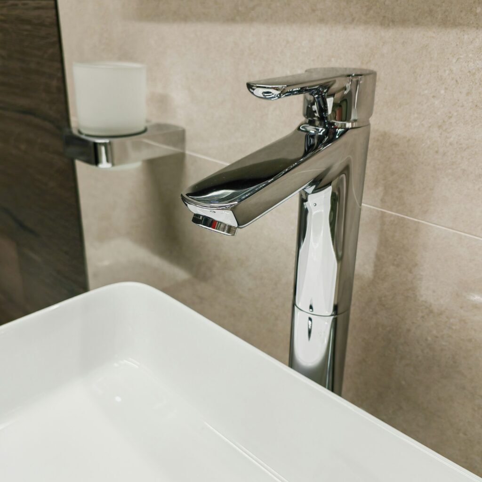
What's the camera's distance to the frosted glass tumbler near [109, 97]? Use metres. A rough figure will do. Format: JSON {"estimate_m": 0.76}
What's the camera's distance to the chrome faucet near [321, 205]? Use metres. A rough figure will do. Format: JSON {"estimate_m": 0.60}
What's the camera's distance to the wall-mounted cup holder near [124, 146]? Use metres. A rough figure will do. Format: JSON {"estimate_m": 0.77}
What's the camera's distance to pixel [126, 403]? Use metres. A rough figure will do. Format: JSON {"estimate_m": 0.70}
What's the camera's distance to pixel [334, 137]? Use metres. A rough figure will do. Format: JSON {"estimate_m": 0.58}
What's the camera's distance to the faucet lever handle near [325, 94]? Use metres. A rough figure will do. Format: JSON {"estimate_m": 0.57}
